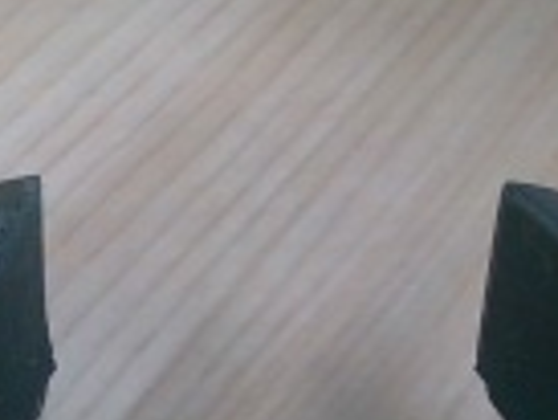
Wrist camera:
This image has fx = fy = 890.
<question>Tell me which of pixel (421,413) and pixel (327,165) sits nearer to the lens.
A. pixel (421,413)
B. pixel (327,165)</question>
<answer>A.</answer>
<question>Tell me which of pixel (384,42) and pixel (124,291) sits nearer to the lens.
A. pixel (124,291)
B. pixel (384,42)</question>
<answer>A.</answer>
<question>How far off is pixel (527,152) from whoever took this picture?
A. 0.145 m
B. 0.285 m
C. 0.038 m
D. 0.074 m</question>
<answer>A.</answer>
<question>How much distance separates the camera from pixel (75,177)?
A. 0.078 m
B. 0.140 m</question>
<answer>B.</answer>
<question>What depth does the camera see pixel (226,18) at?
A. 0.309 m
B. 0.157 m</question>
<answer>B.</answer>
